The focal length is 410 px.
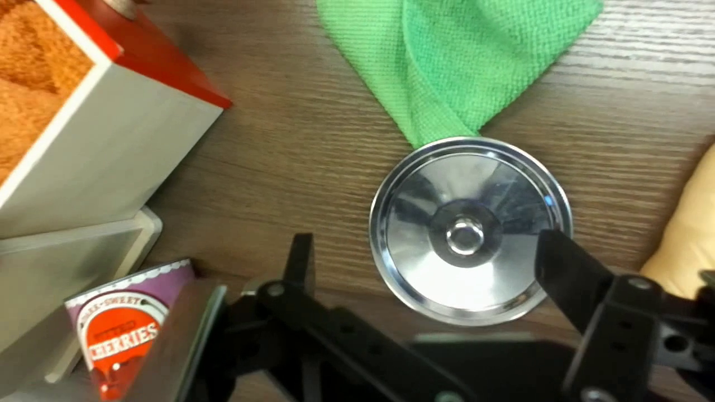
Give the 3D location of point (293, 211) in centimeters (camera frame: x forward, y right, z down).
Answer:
(24.3, -3.9, 0.5)

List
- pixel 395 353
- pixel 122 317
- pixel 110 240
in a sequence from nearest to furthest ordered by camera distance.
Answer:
pixel 395 353, pixel 122 317, pixel 110 240

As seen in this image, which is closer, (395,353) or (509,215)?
(395,353)

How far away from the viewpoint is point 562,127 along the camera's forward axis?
0.198 metres

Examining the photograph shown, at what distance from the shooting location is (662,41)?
0.183 m

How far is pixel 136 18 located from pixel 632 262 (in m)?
0.287

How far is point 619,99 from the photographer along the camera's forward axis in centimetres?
19.0

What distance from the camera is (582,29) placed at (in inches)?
7.06

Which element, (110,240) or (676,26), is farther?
(110,240)

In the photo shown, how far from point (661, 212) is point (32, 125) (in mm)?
305

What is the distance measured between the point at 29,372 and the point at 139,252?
97 millimetres

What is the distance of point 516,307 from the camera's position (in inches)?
7.99

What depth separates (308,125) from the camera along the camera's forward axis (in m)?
0.235

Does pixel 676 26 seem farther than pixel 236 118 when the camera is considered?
No

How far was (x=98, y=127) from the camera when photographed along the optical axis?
0.633 ft

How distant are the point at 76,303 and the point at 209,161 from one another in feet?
0.342

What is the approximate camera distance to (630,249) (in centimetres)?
19.4

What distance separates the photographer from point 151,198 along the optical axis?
0.273 metres

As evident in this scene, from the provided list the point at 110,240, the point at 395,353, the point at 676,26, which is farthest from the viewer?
the point at 110,240

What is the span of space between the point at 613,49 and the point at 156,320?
0.266 meters

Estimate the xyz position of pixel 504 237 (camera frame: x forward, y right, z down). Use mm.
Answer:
(202, 72, 17)

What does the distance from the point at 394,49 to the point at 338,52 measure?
0.039 meters

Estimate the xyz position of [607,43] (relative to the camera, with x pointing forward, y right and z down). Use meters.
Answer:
(0.190, 0.115, -0.074)
